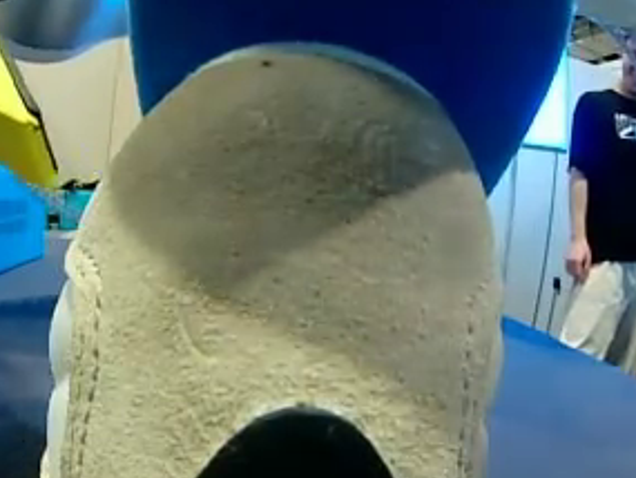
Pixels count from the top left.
What is the distance between the camera and point <393, 423>?
1: 0.02 m
2: 0.03 m
3: 0.09 m
4: 0.05 m
Answer: 4
Tell me the distance from the viewpoint to point <97, 168>.
1: 1.24 m
2: 0.65 m
3: 2.37 m
4: 4.50 m
Answer: 3
Tell me the distance from the viewpoint to point <88, 121>.
1: 3.89 m
2: 2.35 m
3: 1.42 m
Answer: 2
What is the distance between point <393, 423> and point <547, 188>, measured point to point?
1: 2.57 m
2: 1.30 m
Answer: 1
Point <88, 121> is how far from point <32, 72>?
1: 0.54 m
2: 0.38 m
Answer: 1
How far from the camera would you say point <23, 331> is?
1: 0.17 m
2: 0.30 m
Answer: 2
Can you tell how far point <32, 72> is from the camera?
1: 3.46 m
2: 2.31 m
Answer: 2
I'd like to know which is nearer the camera: point <233, 193> or point <547, 188>.
1: point <547, 188>
2: point <233, 193>
Answer: 2
